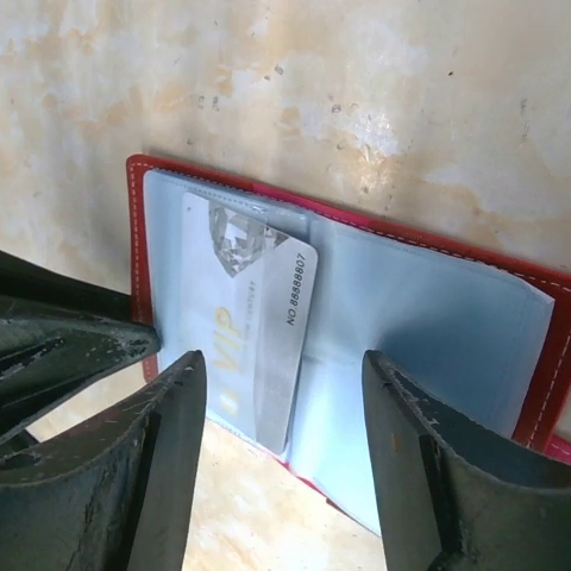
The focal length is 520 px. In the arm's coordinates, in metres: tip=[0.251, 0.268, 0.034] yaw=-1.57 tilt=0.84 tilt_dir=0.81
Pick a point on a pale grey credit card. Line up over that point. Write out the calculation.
Pale grey credit card: at (252, 322)
Going straight down, the gripper lands at: (317, 342)
Gap right in the image ≈ -0.025 m
Gap up in the image ≈ 0.001 m
Image right, in the arm's axes = (cos(yaw), sin(yaw)) = (cos(-1.57), sin(-1.57)) = (0.001, -1.000)
Image up, in the arm's axes = (-sin(yaw), cos(yaw)) = (1.000, 0.001)
Move = gap right × image right + gap up × image up = -0.025 × (0.001, -1.000) + 0.001 × (1.000, 0.001) = (0.001, 0.025) m
Goal = tip + move = (0.251, 0.268) + (0.001, 0.025) = (0.252, 0.293) m
Distance to move = √(0.001² + 0.025²) = 0.025 m
Lined up already (within 0.02 m)? 0.025 ≥ 0.02, so no
